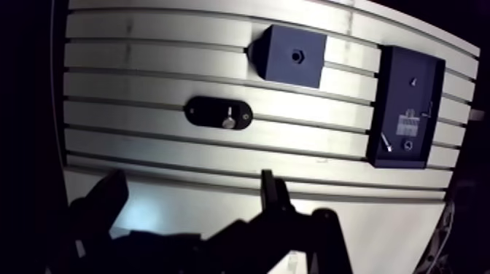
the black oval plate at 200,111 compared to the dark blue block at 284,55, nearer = The dark blue block
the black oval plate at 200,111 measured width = 43 mm
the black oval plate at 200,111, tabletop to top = 19 mm
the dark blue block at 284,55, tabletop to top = 70 mm
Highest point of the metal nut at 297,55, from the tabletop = 65 mm
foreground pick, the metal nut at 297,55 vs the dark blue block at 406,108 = The metal nut
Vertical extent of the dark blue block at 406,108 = 31 mm
